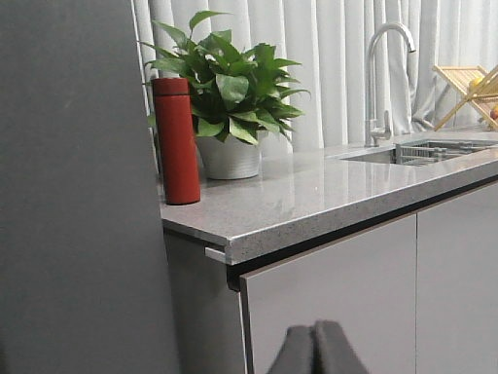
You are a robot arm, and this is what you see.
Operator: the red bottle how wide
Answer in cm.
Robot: Looks like 6.2 cm.
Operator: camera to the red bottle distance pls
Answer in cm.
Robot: Depth: 83.9 cm.
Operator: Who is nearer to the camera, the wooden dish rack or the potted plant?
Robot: Should be the potted plant.
